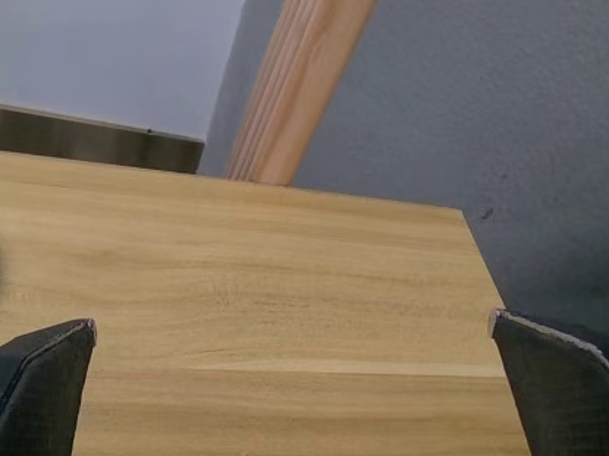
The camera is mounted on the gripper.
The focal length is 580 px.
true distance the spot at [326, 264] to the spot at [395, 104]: 0.449 m.
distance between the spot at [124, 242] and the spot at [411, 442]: 0.122 m.
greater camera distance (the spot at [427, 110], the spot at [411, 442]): The spot at [427, 110].
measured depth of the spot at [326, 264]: 0.233 m.
